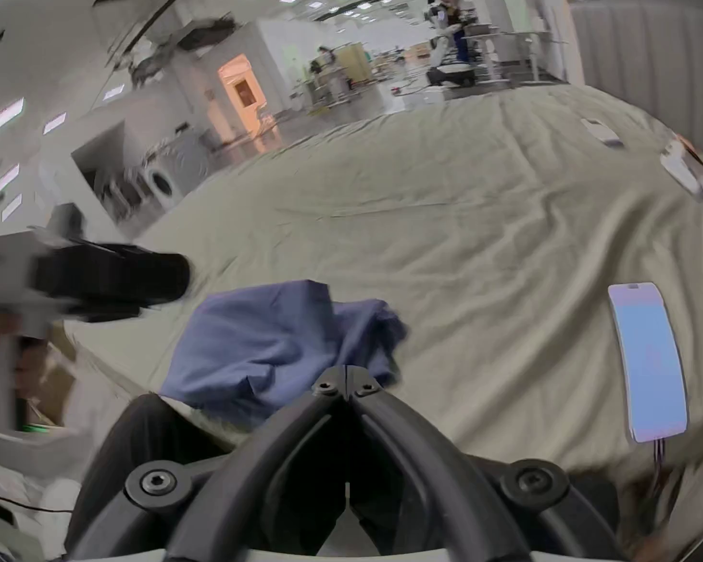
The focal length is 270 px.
- Depth estimate for the point at (x=338, y=169), please. Answer in centimetres.
= 64.1
- Along the viewing direction, how far away is the point at (x=309, y=198)? Answer in centimetres.
= 56.9
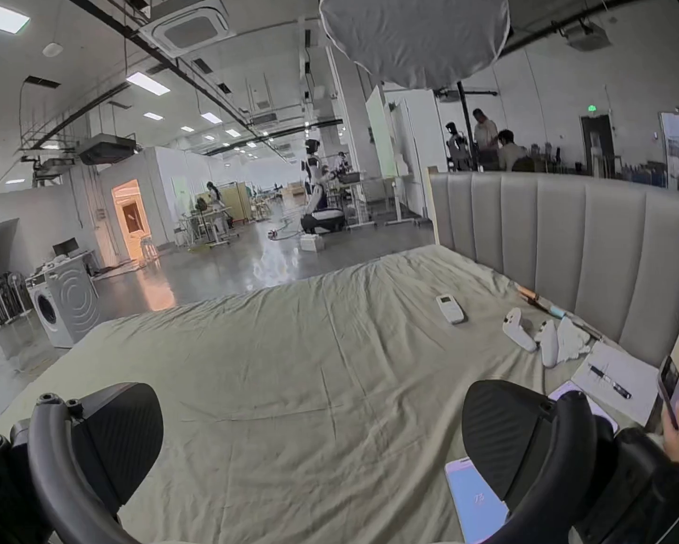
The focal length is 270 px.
- Depth estimate for the point at (x=232, y=110), please. Answer in centimetres.
= 651.4
- Along the viewing direction, how far away is the point at (x=166, y=131)? Answer in centimetres.
= 598.3
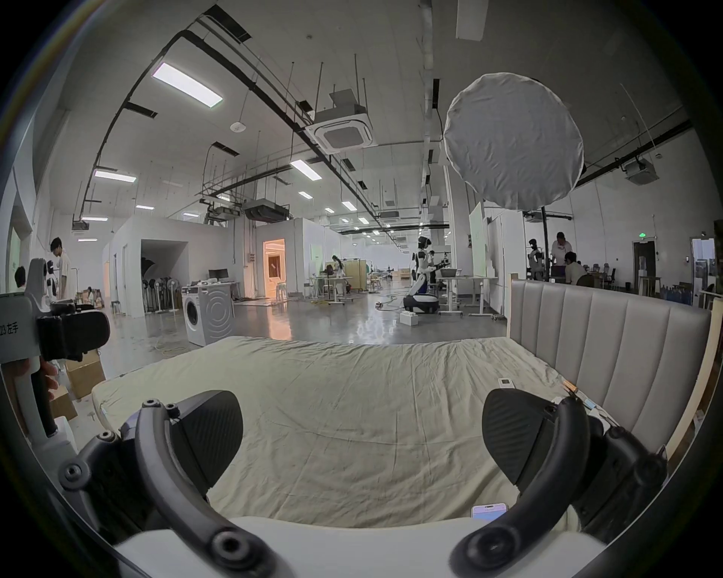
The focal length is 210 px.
- Depth estimate for the point at (x=390, y=379), please. Answer in centimetres.
= 78.8
- Along the viewing direction, how far away is the point at (x=233, y=132)? Answer in centimetres.
= 432.5
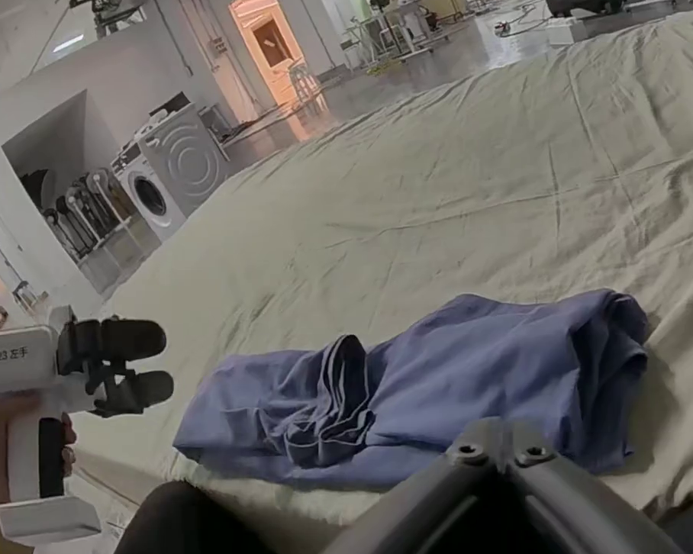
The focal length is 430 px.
- Depth estimate for the point at (x=262, y=305), please. Answer in centimetres.
= 62.6
- Along the viewing direction, how far away is the point at (x=240, y=239)? Answer in centimetres.
= 93.2
